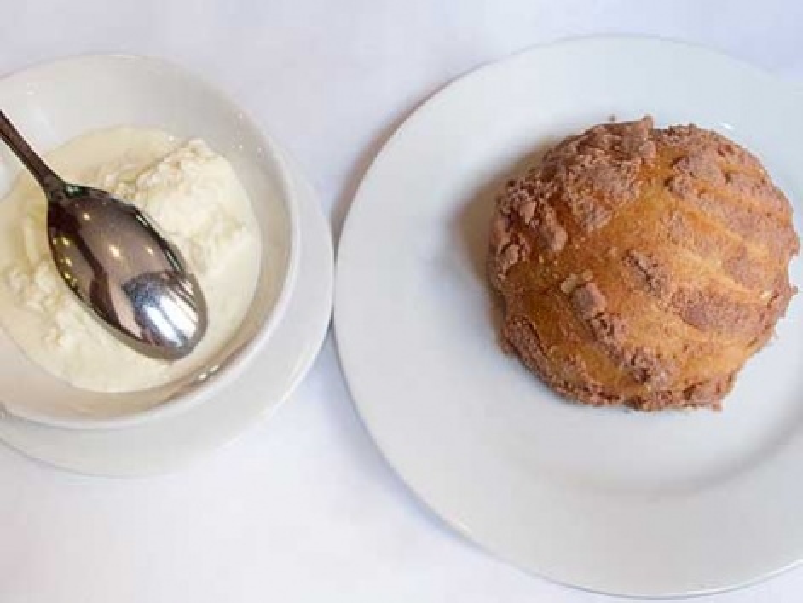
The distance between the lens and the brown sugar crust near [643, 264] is 623 mm.
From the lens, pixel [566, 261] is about 635 mm away.
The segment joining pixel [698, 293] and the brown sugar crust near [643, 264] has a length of 22 mm.
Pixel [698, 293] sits 625 mm from the camera.
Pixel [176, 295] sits 645 mm from the camera.
